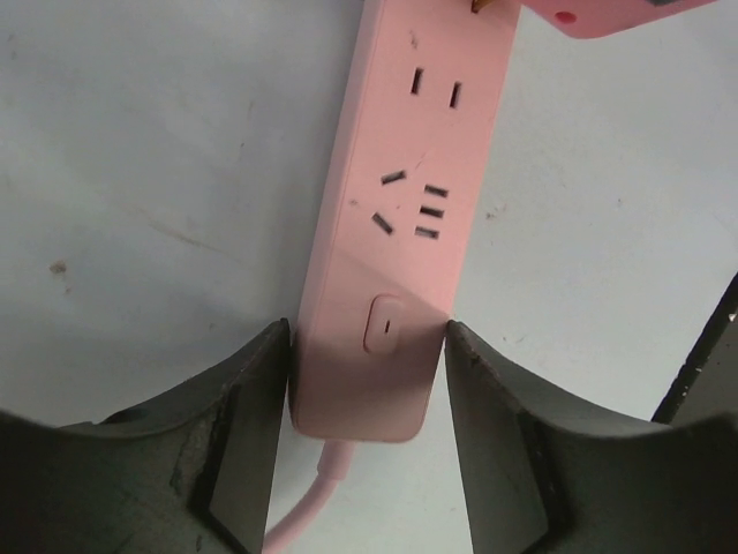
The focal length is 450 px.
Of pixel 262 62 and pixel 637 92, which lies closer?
pixel 262 62

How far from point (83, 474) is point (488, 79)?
0.138 metres

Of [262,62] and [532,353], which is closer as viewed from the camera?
[262,62]

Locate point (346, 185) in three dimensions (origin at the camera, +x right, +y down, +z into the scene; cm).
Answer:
(-0.8, -2.7, 12.8)

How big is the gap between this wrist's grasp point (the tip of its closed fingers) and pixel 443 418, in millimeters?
57

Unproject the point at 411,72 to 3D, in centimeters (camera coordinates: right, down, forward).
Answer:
(1.1, -6.0, 12.8)

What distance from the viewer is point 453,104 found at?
0.136m

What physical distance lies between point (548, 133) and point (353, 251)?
0.332ft

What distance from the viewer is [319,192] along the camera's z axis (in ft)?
0.499

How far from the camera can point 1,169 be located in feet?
0.405

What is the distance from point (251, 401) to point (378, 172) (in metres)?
0.071

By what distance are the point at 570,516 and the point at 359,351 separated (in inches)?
3.23

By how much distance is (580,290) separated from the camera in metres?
0.194

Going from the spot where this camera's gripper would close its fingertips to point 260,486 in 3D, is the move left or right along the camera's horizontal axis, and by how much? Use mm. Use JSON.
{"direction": "left", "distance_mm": 26}

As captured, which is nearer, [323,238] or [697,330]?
[323,238]

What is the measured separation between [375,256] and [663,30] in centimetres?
16.7

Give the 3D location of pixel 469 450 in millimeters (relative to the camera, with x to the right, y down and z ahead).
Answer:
(24, 42, 112)

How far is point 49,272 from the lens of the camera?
0.428ft

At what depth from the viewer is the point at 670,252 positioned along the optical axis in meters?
0.208

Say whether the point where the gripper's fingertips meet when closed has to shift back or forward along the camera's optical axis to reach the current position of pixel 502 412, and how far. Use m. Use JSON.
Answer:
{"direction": "back", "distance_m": 0.066}

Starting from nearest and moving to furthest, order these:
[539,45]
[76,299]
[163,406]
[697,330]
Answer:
[163,406] < [76,299] < [539,45] < [697,330]

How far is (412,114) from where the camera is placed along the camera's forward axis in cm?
13.1

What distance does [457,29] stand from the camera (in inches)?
5.13

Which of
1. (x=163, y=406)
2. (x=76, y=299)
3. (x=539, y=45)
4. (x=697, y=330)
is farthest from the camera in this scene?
(x=697, y=330)

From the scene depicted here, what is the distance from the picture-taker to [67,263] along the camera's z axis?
0.132 meters

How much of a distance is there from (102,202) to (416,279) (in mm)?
97

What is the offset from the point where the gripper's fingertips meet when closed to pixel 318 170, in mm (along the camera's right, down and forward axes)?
(-16, -55, 1)
